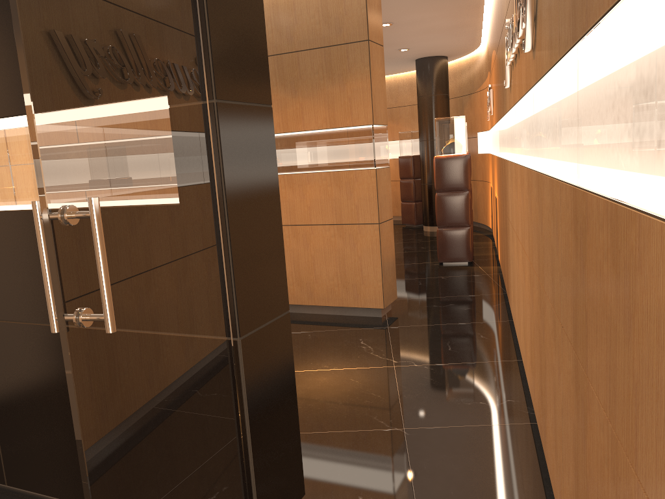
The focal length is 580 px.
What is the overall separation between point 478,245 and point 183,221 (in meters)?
8.02

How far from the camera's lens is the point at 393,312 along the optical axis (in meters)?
5.81

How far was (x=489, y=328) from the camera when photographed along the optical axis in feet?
16.7

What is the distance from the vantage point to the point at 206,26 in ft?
6.56

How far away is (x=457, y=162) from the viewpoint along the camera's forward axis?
770 cm

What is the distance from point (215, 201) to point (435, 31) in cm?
741

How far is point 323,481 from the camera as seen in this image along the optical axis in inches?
113

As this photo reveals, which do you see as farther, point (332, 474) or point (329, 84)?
point (329, 84)

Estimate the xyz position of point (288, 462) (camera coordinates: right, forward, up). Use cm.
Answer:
(-19, 252, -93)

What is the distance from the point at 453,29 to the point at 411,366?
19.6 ft

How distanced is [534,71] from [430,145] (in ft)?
28.0

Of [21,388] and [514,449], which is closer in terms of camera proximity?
[21,388]

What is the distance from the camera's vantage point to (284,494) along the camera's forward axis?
2490 mm

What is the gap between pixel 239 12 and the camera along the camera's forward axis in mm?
2172

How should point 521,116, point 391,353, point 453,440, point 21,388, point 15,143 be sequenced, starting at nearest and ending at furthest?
point 15,143 < point 21,388 < point 453,440 < point 521,116 < point 391,353

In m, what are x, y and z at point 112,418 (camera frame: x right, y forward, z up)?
(-0.56, 1.45, -0.43)

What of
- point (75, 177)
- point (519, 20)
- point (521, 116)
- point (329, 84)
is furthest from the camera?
point (329, 84)

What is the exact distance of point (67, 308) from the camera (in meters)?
1.31

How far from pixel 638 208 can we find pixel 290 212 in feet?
15.9

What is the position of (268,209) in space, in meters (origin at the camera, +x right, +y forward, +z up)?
(-0.26, 2.36, 0.16)

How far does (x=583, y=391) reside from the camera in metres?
1.67

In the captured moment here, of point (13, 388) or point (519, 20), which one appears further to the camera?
point (519, 20)

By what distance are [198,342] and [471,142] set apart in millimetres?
10259
